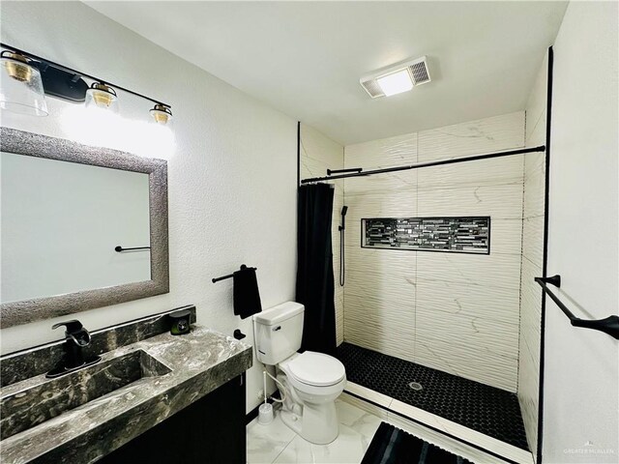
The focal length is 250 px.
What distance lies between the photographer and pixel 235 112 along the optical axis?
5.78 ft

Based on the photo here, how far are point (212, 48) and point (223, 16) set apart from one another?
246mm

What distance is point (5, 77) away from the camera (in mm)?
873

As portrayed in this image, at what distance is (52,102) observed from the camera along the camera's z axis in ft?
3.40

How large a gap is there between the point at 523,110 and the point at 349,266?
2.09m

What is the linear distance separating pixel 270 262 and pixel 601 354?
177 centimetres

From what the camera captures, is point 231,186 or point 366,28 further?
point 231,186

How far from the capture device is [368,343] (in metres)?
2.82

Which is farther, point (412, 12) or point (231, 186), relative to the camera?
point (231, 186)

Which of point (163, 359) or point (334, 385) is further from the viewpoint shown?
point (334, 385)

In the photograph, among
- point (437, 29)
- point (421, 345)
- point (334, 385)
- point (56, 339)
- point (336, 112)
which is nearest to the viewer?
point (56, 339)

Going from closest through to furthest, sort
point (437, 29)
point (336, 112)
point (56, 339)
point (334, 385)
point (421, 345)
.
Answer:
1. point (56, 339)
2. point (437, 29)
3. point (334, 385)
4. point (336, 112)
5. point (421, 345)

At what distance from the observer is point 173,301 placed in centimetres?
144

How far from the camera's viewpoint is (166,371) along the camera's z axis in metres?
1.09

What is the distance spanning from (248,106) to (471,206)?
6.77 ft

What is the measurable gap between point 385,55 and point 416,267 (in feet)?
6.09

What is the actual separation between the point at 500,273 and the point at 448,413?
1192mm

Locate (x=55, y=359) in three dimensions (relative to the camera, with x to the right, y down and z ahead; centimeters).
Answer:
(-101, 51, 101)

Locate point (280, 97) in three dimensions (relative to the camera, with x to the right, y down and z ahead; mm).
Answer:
(-221, -1013, 1895)

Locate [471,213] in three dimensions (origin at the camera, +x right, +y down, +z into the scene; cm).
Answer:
(145, -17, 226)

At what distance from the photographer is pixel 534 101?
1.72m

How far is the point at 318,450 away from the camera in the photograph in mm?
1661

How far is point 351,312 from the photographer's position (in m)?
2.94
